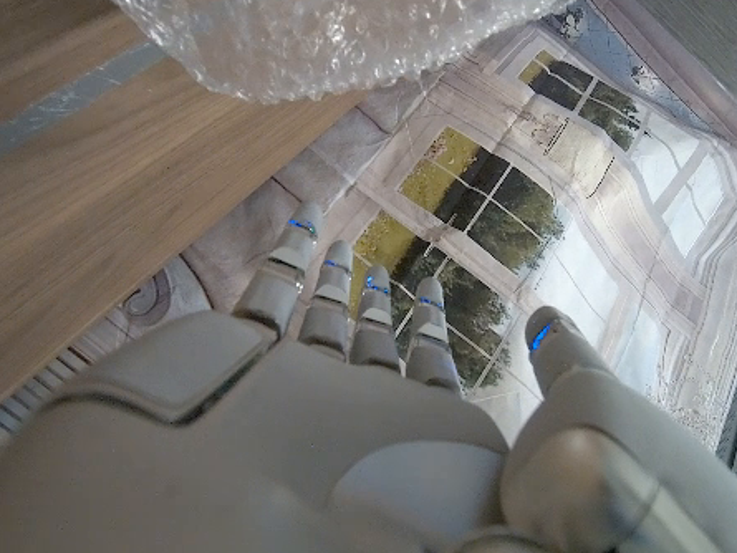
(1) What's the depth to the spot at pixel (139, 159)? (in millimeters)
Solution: approx. 332 mm
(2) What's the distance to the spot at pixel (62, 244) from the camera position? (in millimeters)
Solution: approx. 328 mm
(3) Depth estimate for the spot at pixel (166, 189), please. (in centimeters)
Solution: approx. 38.5 cm
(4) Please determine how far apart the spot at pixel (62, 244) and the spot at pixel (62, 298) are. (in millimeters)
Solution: approx. 73 mm
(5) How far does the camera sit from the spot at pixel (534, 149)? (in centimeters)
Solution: approx. 59.7 cm
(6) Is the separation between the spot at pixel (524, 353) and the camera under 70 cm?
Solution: yep
